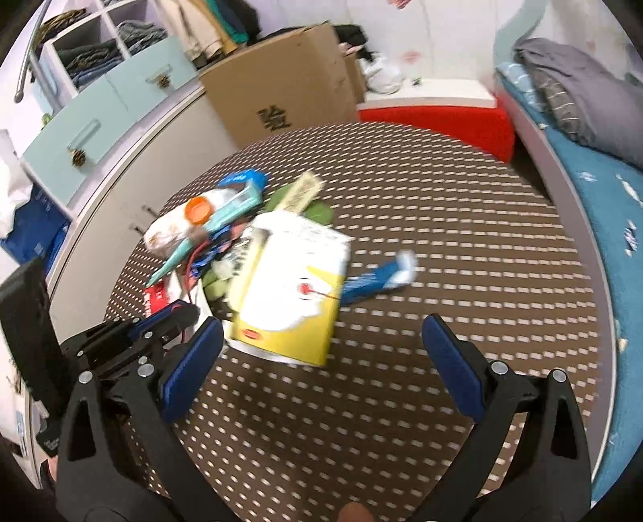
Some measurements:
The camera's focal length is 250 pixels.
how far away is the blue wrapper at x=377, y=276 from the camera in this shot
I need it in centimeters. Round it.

15

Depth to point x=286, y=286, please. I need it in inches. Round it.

6

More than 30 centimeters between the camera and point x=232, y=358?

No.

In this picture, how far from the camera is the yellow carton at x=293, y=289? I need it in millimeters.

147

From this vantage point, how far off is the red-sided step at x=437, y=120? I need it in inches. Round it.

38

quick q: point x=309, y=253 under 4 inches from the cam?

No.

